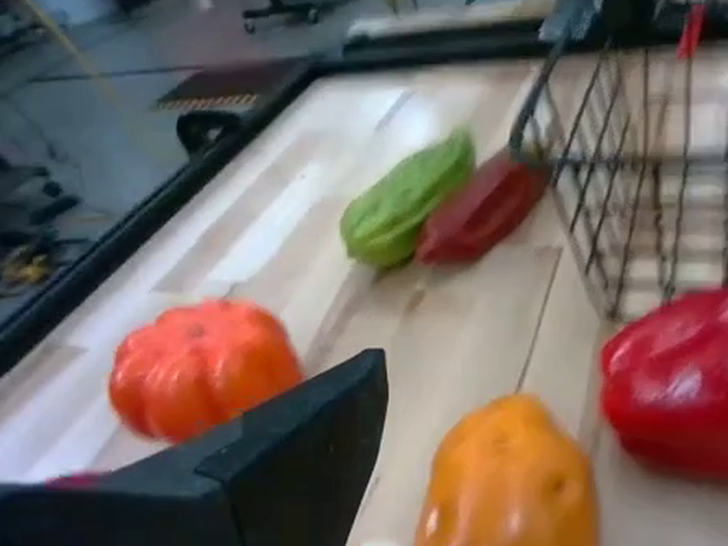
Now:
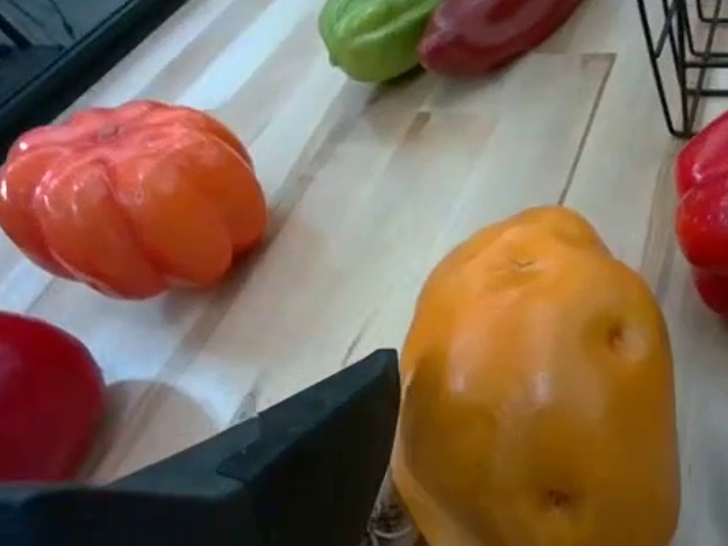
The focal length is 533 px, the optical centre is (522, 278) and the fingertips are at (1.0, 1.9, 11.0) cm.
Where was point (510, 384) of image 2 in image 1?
[498, 522]
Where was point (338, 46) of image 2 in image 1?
[356, 245]
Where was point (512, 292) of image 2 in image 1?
[496, 461]
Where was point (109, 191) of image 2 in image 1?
[198, 376]
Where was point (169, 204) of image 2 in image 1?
[238, 383]
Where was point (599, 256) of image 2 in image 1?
[549, 433]
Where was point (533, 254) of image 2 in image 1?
[509, 434]
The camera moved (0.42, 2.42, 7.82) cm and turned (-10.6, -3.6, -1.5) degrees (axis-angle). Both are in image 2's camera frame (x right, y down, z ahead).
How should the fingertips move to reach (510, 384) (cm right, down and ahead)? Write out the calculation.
In image 1: (498, 522)
Lens distortion: small, but there's too little parallax to triangulate reliably
Depth ≈ 9.6 cm
Right of the camera = (x - centre x) × depth / focal length = (510 - 522) × 9.6 / 533 = -0.2 cm
Down from the camera = (y - centre y) × depth / focal length = (384 - 278) × 9.6 / 533 = 1.9 cm
Offset = (right, down, depth) - fingertips = (-0.2, 1.9, 9.6) - (1.0, 1.9, 11.0) = (-1.2, 0.0, -1.4) cm
Would closing now pinch that exact spot? yes
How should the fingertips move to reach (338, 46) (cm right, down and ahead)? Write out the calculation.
In image 1: (356, 245)
Lens distortion: small
With the camera's turn undone = (356, 245) rotated by (10.6, 3.6, 1.5) degrees = (390, 141)
Parallax in y = 141 - 46 = 95 px
Pixels from centre = 141 - 278 = -137 px
Depth = (focal length × move down - pixels from centre × move ahead) / parallax = (533 × 2.42 - (-137) × 7.82) / 95 = (1289.86 - (-1071.34)) / 95 = 2361.2 / 95 = 24.9 cm
Right of the camera ≈ -8.7 cm
Down from the camera ≈ -10.9 cm
Offset = (right, down, depth) - fingertips = (-8.7, -10.9, 24.9) - (1.0, 1.9, 11.0) = (-9.7, -12.8, 13.9) cm
Would closing now pinch that exact spot? no
